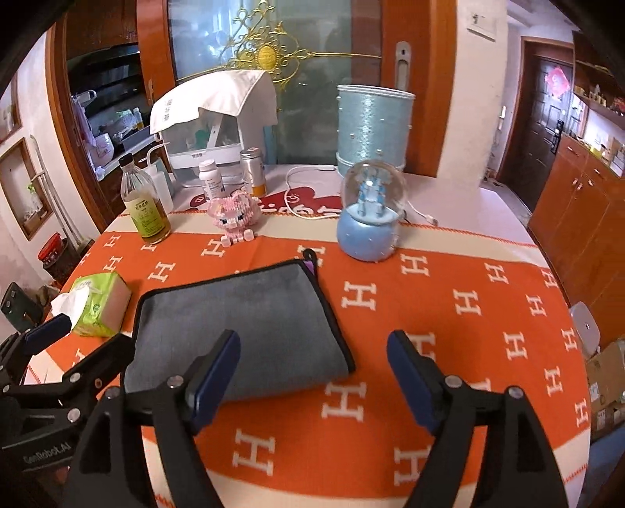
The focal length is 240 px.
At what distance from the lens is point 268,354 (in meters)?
0.26

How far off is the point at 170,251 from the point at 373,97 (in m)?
0.46

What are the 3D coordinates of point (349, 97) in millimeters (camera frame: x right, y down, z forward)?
(58, -280, 315)

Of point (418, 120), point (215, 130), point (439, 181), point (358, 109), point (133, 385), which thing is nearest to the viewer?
point (133, 385)

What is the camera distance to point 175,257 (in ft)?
1.31

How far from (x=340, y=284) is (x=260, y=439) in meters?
0.24

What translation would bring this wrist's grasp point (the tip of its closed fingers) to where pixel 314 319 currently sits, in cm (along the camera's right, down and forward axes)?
(0.0, 2.6, 16.3)

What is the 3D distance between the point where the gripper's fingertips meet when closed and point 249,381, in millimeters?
160

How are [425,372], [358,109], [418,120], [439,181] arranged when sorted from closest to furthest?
1. [425,372]
2. [358,109]
3. [418,120]
4. [439,181]

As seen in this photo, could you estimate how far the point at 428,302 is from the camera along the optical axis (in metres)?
0.32

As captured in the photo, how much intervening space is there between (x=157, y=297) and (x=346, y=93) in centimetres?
45.3

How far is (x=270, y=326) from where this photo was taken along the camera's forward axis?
0.959 feet

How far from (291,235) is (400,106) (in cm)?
29.7

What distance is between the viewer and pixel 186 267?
0.38 meters

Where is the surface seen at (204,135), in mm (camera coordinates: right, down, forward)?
(-280, -342, 497)

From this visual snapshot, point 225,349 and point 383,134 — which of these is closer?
point 225,349

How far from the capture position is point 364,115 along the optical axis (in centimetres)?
32.1

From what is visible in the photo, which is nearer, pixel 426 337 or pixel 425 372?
pixel 425 372

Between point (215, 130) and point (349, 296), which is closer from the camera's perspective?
point (349, 296)

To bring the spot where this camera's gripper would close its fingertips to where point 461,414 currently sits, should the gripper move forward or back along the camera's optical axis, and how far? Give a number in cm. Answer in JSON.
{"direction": "back", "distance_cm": 7.2}

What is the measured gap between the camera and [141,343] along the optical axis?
0.27m

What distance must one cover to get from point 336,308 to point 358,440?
0.18 m

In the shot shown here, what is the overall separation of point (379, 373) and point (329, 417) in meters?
0.08

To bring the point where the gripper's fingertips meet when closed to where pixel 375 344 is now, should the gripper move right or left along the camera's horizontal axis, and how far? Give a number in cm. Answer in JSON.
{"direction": "right", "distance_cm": 7.7}

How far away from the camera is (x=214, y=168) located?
1.537 ft

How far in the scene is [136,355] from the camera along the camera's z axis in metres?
0.25

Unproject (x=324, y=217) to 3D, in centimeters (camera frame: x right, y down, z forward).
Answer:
(2.2, -10.0, 45.8)
